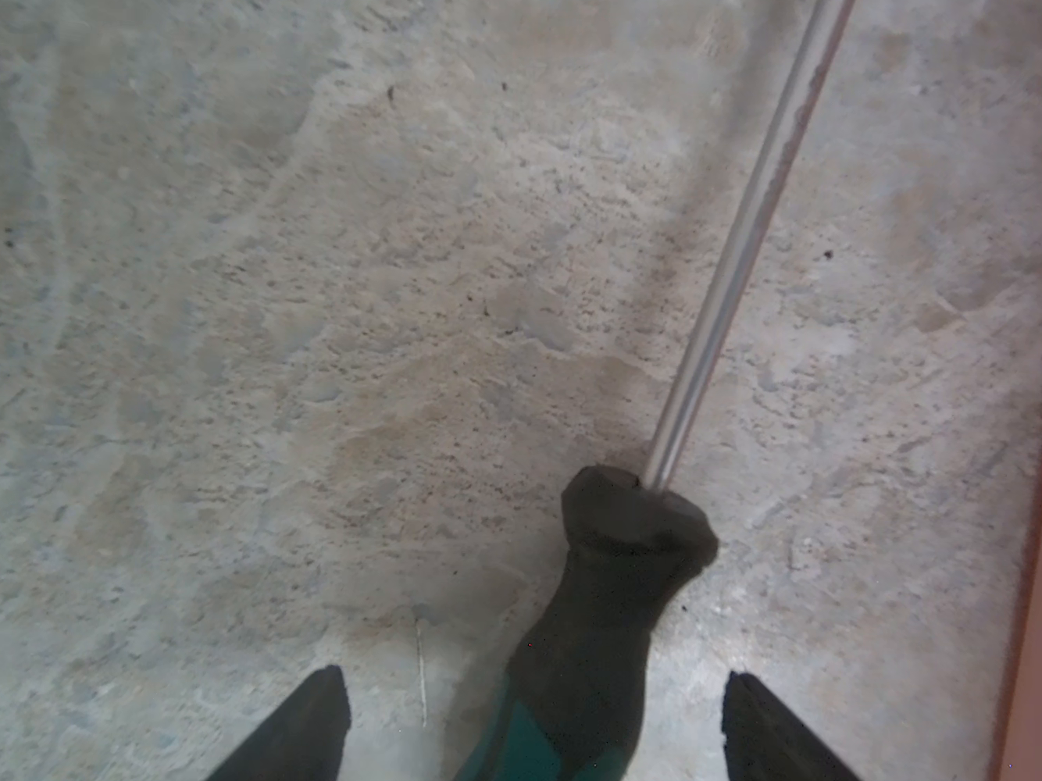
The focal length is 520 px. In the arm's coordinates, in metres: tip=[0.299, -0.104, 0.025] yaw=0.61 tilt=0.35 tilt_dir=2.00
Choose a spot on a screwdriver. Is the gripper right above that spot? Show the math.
Screwdriver: pixel (590, 627)
Where the gripper would land: (542, 676)
Error right in the picture ≈ 0.009 m
Error up in the picture ≈ 0.009 m
Picture right, in the arm's axes = (cos(yaw), sin(yaw)) = (cos(0.61), sin(0.61)) = (0.820, 0.573)
Picture up, in the arm's axes = (-sin(yaw), cos(yaw)) = (-0.573, 0.820)
Move = error right × picture right + error up × picture up = 0.009 × (0.820, 0.573) + 0.009 × (-0.573, 0.820) = (0.002, 0.013) m
Goal = tip + move = (0.299, -0.104) + (0.002, 0.013) = (0.301, -0.091) m
Length of the move = √(0.002² + 0.013²) = 0.013 m
Lined up (within 0.02 m)? 0.013 < 0.02, so yes
